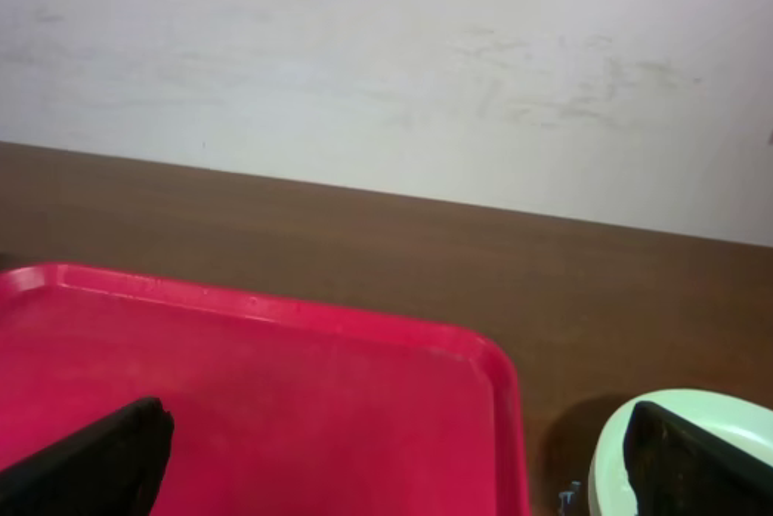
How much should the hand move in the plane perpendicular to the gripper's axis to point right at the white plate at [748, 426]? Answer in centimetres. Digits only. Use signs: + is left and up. -21.2, -14.5
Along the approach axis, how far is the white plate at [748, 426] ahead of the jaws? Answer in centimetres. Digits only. 14.5
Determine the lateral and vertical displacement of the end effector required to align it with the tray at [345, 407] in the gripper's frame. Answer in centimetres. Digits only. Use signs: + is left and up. +3.3, -15.3
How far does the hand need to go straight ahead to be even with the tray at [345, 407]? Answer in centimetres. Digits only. 16.9
